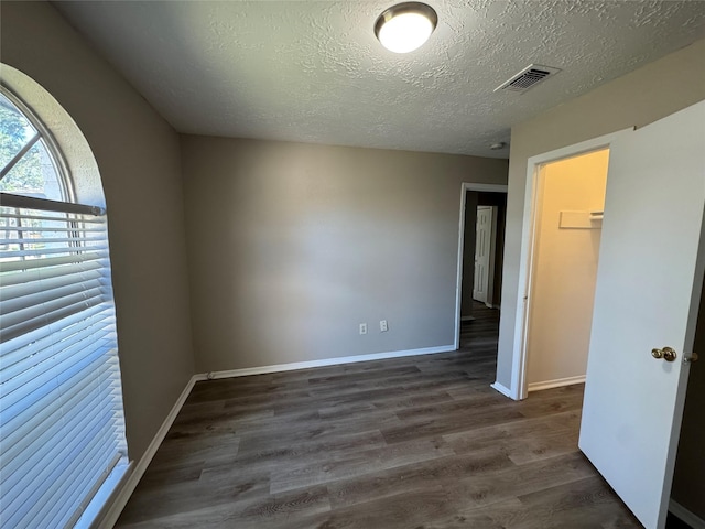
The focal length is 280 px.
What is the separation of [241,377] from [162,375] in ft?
3.06

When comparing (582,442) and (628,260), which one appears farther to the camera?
(582,442)

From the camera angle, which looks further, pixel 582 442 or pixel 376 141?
pixel 376 141

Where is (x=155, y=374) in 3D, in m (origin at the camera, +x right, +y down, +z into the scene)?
(-1.37, 0.77, 1.94)

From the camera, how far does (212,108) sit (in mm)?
2021

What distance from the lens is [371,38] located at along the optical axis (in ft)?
4.19

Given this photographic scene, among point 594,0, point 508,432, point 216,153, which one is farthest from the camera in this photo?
point 216,153

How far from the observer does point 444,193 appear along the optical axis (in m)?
3.24

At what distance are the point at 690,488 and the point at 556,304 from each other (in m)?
1.36

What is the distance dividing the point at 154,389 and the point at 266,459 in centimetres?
90

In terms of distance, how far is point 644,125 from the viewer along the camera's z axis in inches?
60.2

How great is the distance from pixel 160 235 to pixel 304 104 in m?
1.43

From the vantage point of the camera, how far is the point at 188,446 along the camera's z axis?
192 cm

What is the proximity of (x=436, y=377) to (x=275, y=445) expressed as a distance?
5.50ft

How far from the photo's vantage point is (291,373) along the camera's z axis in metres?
2.96

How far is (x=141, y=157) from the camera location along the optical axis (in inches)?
71.3

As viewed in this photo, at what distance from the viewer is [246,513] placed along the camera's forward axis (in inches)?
57.6

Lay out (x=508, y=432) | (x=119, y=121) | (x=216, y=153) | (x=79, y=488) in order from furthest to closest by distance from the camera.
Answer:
(x=216, y=153) → (x=508, y=432) → (x=119, y=121) → (x=79, y=488)

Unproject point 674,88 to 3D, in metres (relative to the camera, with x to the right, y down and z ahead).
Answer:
(1.62, -0.89, 1.40)

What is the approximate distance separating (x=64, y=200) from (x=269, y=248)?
5.24ft

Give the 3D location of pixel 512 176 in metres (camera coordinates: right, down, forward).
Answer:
(1.39, -0.76, 2.41)

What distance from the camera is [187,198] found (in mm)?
2613

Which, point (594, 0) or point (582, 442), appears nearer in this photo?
point (594, 0)
